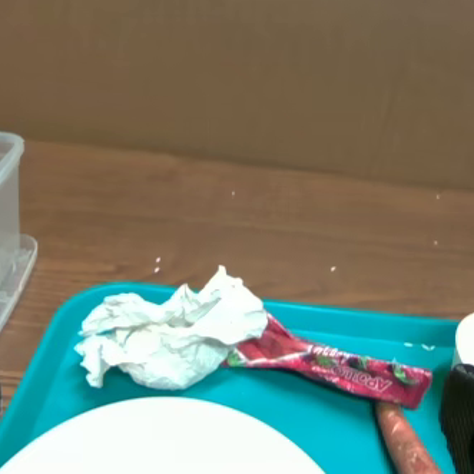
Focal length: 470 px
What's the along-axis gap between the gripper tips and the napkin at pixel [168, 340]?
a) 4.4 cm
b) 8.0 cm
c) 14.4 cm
c
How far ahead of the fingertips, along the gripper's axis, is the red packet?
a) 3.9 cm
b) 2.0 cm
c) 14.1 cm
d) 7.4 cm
c
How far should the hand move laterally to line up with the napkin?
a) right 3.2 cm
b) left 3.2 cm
b
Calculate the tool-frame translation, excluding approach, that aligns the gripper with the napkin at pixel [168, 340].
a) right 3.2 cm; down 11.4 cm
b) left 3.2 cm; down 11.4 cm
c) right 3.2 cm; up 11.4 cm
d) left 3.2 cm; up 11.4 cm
b
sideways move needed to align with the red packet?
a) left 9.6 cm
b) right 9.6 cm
b
